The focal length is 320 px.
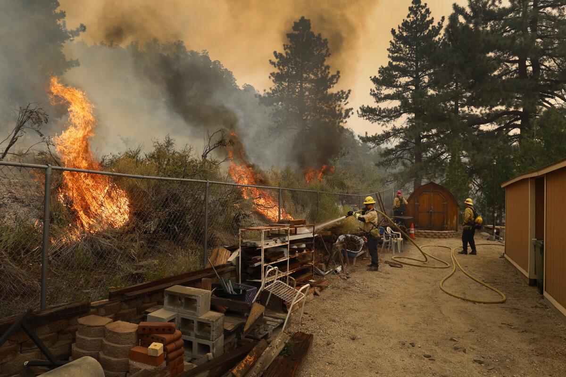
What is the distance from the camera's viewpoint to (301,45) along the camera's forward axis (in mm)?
30906

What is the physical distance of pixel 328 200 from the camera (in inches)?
504

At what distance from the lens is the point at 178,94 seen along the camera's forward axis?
19.2 m

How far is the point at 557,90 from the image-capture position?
2008 centimetres

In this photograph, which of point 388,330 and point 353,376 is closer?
point 353,376

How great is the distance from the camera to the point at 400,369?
424 cm

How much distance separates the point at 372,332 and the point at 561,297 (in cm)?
381

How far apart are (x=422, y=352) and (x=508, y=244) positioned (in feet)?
28.0

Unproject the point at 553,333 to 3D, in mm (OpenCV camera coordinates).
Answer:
(4508, 2421, 5375)

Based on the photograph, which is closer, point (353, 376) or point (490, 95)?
point (353, 376)

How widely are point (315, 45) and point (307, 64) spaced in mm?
1793

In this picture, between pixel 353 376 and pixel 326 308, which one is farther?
pixel 326 308

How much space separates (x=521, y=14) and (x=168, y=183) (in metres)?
24.1

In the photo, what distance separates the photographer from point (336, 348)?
15.9 ft

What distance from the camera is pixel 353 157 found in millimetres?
56906

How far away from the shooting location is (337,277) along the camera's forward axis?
9.00 meters

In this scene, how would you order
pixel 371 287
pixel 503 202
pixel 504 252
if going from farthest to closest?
1. pixel 503 202
2. pixel 504 252
3. pixel 371 287

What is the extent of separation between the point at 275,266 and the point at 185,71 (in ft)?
51.7

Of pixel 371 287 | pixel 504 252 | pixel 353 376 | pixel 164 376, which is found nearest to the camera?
pixel 164 376

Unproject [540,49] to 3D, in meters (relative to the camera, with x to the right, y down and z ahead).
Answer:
(15.45, -8.37, 19.41)

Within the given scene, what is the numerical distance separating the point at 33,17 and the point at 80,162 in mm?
19566

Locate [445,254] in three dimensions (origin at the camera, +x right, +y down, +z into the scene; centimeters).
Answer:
(644, 262, 1285)

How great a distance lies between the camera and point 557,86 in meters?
19.9
